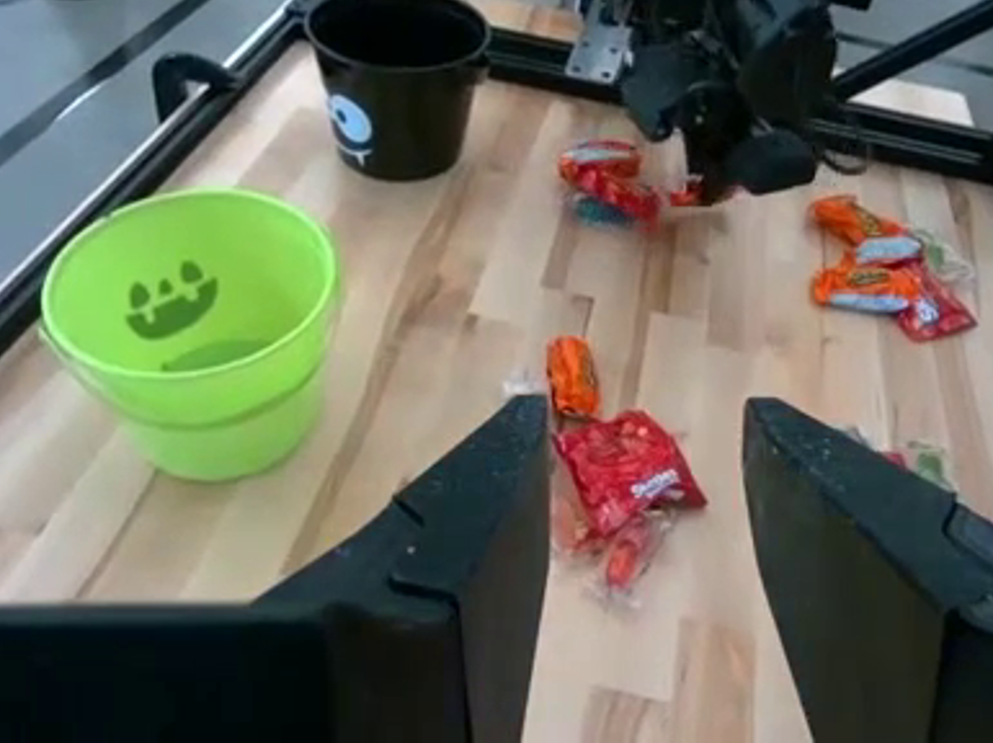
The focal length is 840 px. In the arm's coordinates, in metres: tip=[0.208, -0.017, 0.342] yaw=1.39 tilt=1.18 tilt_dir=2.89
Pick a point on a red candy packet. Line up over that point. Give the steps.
Red candy packet: at (622, 455)
Spot straight below the gripper: below the picture
Error right in the picture: about 0.072 m
Error up in the picture: about 0.242 m
Picture right, in the arm's axes = (cos(yaw), sin(yaw)) = (cos(1.39), sin(1.39)) = (0.180, 0.984)
Picture up, in the arm's axes = (-sin(yaw), cos(yaw)) = (-0.984, 0.180)
Move = error right * picture right + error up * picture up = 0.072 * (0.180, 0.984) + 0.242 * (-0.984, 0.180) = (-0.225, 0.114) m
Target = tip + move = (0.208, -0.017) + (-0.225, 0.114) = (-0.017, 0.097) m
Distance to move = sqrt((-0.225)^2 + 0.114^2) = 0.252 m
Already lined up (within 0.02 m)? 0.252 >= 0.02, so no
